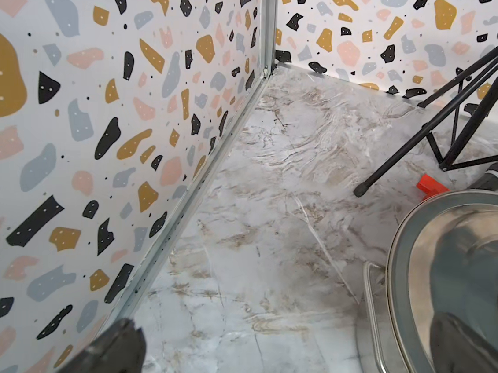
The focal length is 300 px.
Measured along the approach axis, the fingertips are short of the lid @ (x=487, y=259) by 0.164 meters.
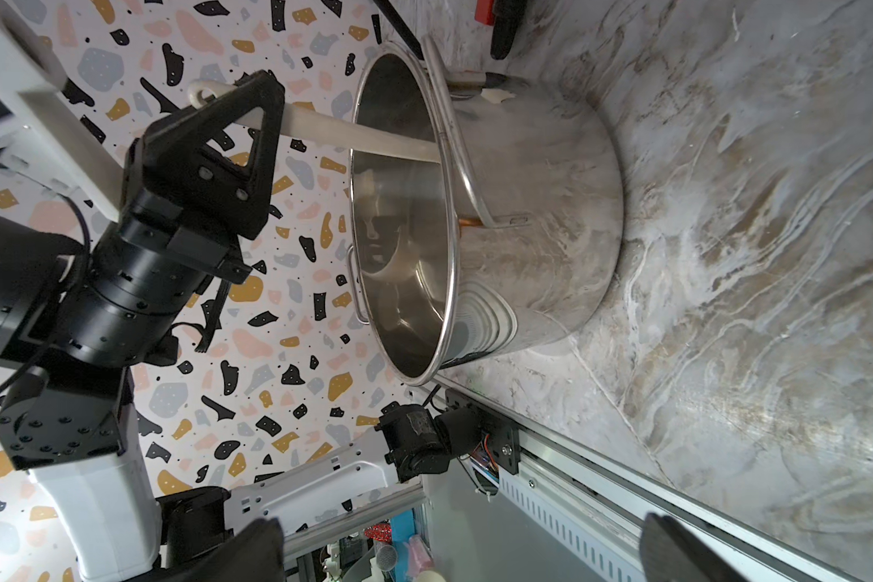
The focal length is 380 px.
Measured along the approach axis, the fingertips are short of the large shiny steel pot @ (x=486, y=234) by 0.181 meters.
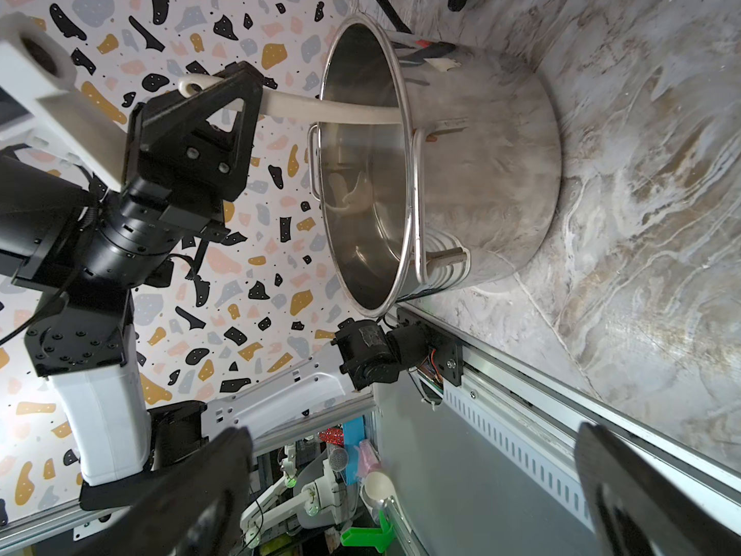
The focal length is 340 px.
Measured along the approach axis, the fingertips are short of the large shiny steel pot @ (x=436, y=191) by 0.179 meters.
